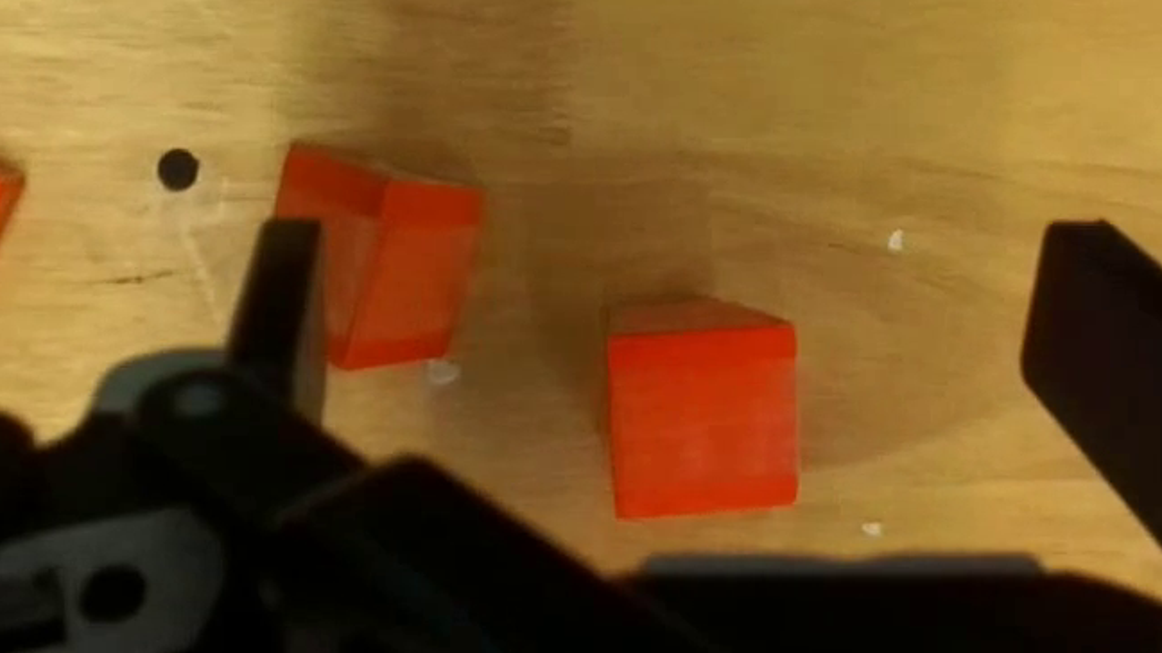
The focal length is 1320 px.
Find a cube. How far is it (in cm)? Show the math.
Pixel: (702, 352)
Opposite edges: (700, 298), (706, 511)
Size in the image = sqrt((706 - 700)^2 + (511 - 298)^2) = 213 px
Actual size: about 4.5 cm
Depth = focal length * actual size / size in the image = 1320 * 4.5 / 213 = 27.9 cm
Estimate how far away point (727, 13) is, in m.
0.303
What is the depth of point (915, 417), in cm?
31.3
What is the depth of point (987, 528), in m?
0.316
